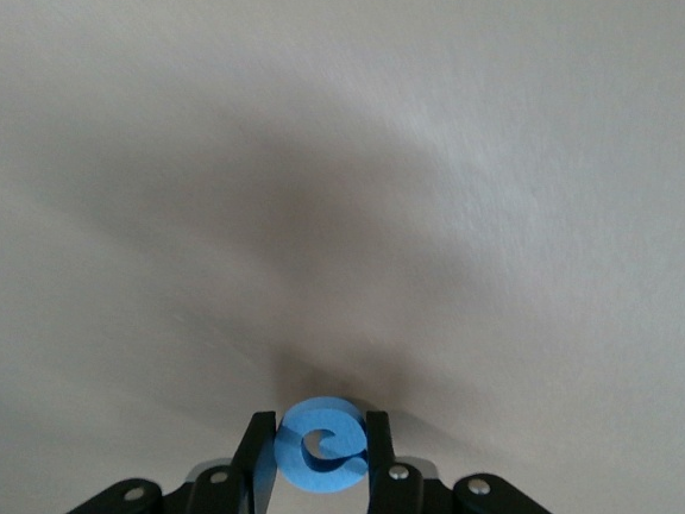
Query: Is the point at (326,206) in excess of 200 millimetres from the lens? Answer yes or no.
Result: No
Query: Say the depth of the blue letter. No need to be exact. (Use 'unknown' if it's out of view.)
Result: 148 millimetres
